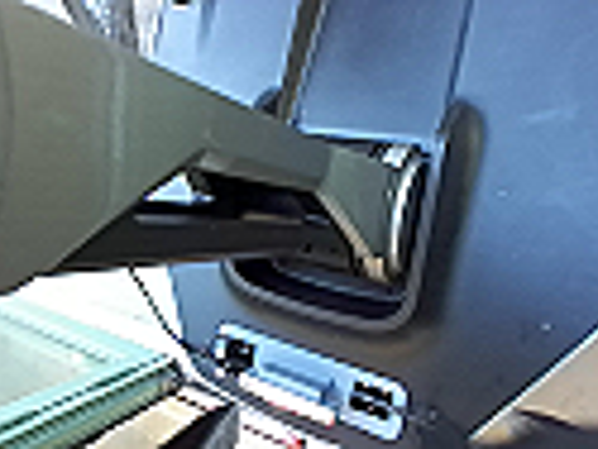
depth reading for pixel [184, 117]: 15.1 centimetres
nearer item, pixel [351, 74] vs pixel [514, 102]: Pixel [514, 102]
more distant of pixel [466, 403] / pixel [98, 107]: Pixel [466, 403]
pixel [88, 78] depth estimate: 11.8 centimetres
